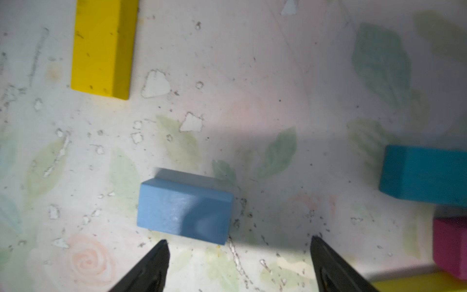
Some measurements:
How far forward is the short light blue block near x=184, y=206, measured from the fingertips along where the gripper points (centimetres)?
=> 1.4
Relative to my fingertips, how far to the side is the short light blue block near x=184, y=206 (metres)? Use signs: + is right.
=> -0.032
